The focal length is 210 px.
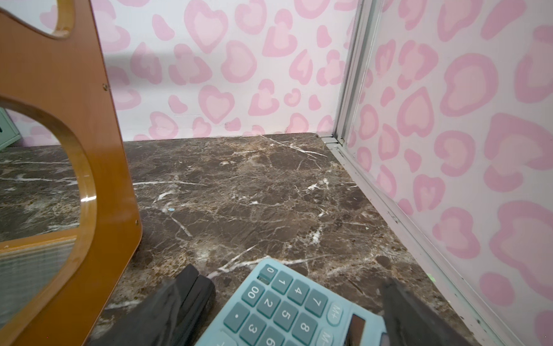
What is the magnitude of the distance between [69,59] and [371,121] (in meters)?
0.45

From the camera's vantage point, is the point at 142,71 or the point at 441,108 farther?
the point at 142,71

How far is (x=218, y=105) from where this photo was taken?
1.523 ft

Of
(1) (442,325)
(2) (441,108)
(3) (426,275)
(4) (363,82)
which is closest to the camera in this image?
(1) (442,325)

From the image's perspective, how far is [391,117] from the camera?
0.38 meters

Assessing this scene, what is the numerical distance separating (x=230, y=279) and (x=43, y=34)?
212mm

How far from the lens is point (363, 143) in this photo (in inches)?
18.29

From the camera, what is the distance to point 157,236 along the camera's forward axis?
0.25 metres

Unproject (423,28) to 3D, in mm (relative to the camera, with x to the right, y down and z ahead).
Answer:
(223, -205, 313)

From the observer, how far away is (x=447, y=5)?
0.28 meters

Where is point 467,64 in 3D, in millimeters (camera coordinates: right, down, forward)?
(241, -127, 259)

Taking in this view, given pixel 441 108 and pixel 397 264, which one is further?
pixel 441 108

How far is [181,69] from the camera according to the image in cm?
42.3

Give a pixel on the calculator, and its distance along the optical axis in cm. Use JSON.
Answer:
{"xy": [284, 315], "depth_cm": 16.7}

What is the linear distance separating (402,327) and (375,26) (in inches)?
19.05

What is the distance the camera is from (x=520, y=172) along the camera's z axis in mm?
219

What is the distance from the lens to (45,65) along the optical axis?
0.12 metres

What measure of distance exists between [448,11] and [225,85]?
0.38 m
